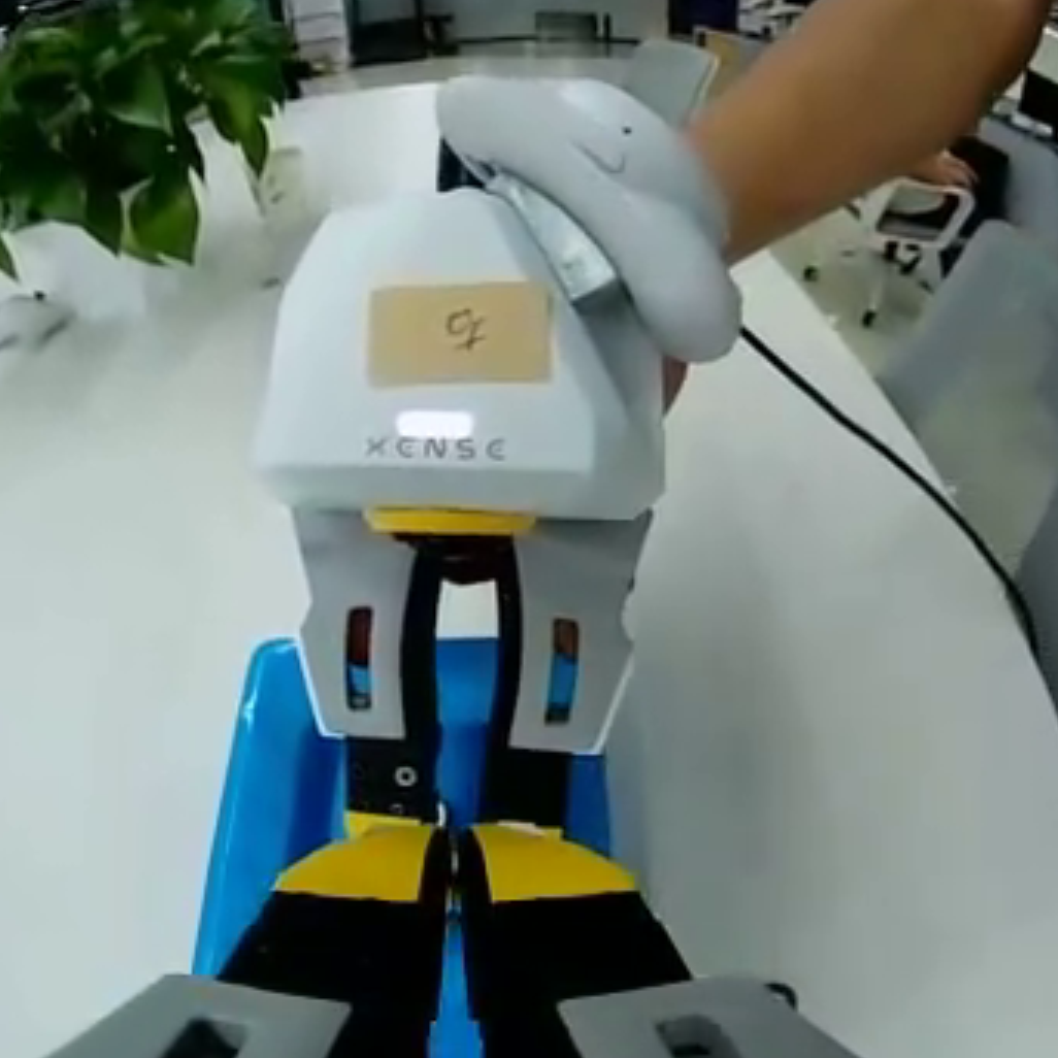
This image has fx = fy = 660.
**Question:** If the potted plant were pushed to the small beige label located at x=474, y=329, would it move closer to the viewer or farther from the viewer?
**Answer:** Closer.

**Question:** So in this shot, is the blue container located at x=283, y=815 right or left of the small beige label?
**Answer:** Left.

**Question:** The blue container located at x=283, y=815 is the destination. Which way should the potted plant be pushed: left or right?
**Answer:** Right.

**Question:** Does the small beige label have to move farther from or closer to the camera to get to the blue container located at x=283, y=815?
**Answer:** Farther.

**Question:** In the image, to move the small beige label to the blue container located at x=283, y=815, is the direction down or up?
**Answer:** Down.

